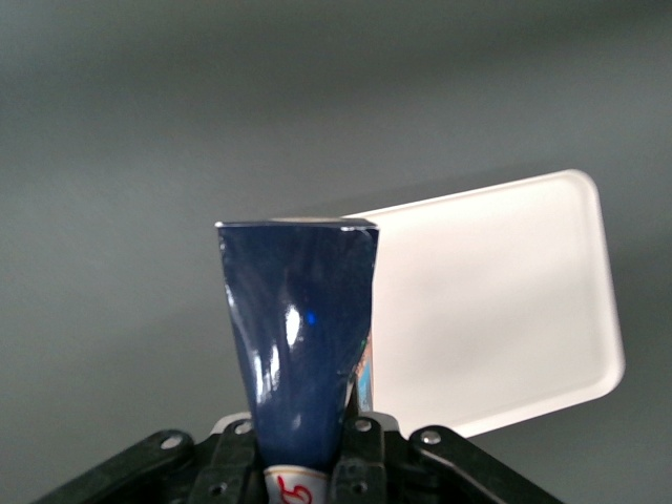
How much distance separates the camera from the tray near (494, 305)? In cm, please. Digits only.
44.3
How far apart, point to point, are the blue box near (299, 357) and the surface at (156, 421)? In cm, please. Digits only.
36.1
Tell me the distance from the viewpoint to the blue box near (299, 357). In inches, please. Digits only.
4.1
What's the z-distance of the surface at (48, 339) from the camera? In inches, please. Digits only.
14.7
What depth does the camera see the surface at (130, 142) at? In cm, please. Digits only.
37.6
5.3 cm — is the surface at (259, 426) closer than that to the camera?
no
